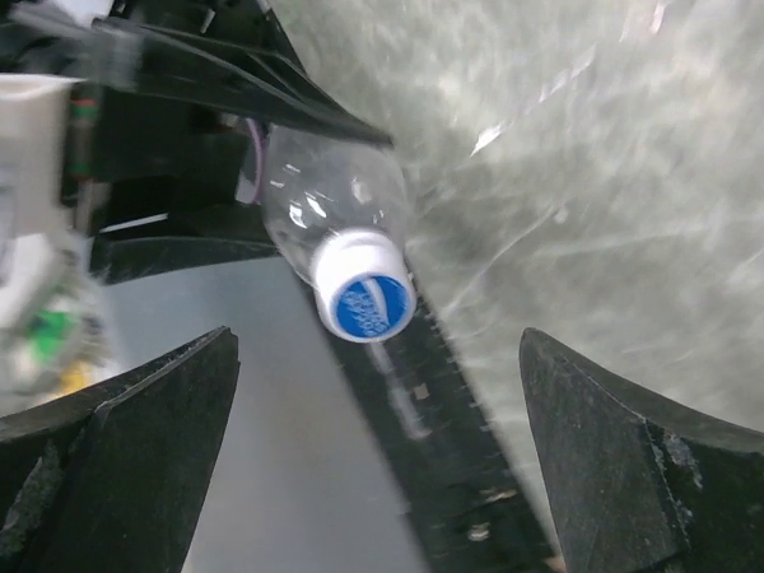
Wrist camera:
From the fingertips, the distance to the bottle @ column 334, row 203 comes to 2.6 inches.
